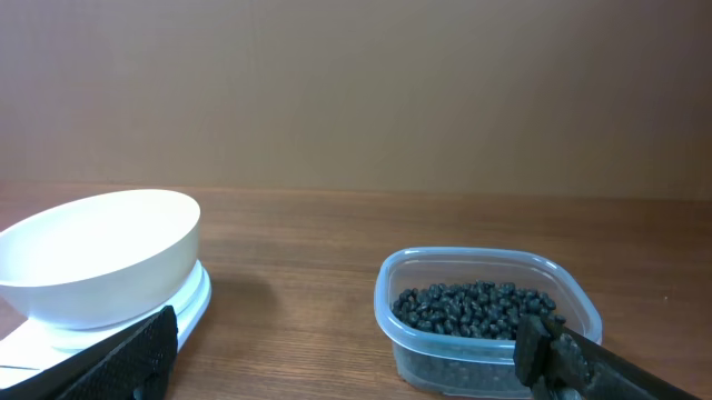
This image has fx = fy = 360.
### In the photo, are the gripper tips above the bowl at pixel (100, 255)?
no

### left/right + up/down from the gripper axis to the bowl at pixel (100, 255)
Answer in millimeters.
268 millimetres to the left, 139 millimetres down

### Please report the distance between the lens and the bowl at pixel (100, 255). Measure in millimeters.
378 millimetres

